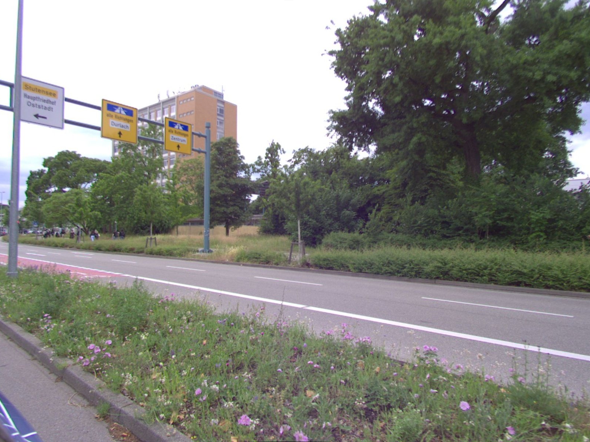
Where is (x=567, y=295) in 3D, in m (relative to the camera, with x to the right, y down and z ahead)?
(6.89, 1.85, 9.40)

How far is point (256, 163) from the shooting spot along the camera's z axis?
136 feet

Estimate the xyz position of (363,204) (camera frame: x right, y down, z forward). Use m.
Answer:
(5.84, -1.38, 31.44)

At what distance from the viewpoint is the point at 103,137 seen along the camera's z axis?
1678 centimetres

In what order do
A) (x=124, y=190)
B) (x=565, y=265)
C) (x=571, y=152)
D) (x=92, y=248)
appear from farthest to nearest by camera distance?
(x=124, y=190)
(x=571, y=152)
(x=92, y=248)
(x=565, y=265)

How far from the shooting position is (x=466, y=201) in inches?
734

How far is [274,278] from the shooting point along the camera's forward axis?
41.3ft

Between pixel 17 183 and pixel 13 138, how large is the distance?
1161mm

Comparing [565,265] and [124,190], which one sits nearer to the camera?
[565,265]

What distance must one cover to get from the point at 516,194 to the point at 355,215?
12.5 metres

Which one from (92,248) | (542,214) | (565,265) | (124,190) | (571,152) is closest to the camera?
(565,265)

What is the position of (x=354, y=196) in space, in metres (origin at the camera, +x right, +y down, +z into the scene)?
(5.41, -2.16, 33.25)

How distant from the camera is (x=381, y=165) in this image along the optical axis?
34676 mm

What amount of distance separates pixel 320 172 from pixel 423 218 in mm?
17064

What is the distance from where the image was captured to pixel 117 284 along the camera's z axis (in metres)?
10.1

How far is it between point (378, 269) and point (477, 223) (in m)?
7.62

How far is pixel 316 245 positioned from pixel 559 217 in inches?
620

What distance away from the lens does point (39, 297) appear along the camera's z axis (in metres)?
7.38

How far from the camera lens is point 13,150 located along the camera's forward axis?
9.75m

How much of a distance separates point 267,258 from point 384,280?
21.6 feet

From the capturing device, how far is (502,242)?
1680 centimetres

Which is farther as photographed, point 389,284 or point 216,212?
point 216,212

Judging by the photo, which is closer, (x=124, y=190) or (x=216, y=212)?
(x=216, y=212)
